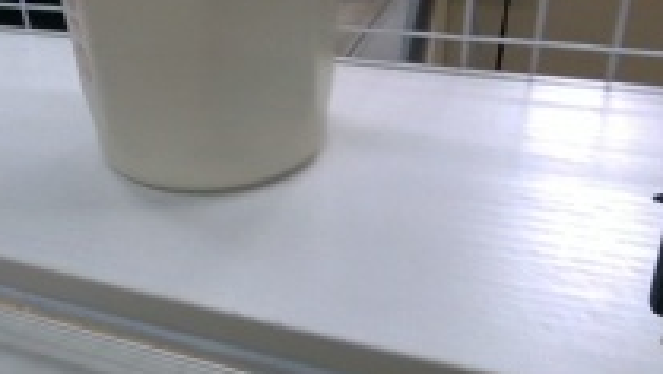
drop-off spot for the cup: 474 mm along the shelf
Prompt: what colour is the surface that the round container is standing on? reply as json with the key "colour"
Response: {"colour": "white"}

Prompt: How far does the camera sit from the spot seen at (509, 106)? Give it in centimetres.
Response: 23.1 cm

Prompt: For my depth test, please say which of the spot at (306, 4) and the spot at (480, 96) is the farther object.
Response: the spot at (480, 96)

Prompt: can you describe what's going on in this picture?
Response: a cream, cup-like container stands on a smooth white surface, with its top cut off by the edge of the photo. thin white wires run along the back, and a bit of something dark pokes in at the right edge. the whole shot is a little blurry.

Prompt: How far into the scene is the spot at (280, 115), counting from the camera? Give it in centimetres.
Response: 18.0 cm

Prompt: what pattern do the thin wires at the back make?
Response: they cross each other to make an open grid.

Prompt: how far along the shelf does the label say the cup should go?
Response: the label says it should go 474 mm along the shelf.

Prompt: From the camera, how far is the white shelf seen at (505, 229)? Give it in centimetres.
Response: 17.2 cm

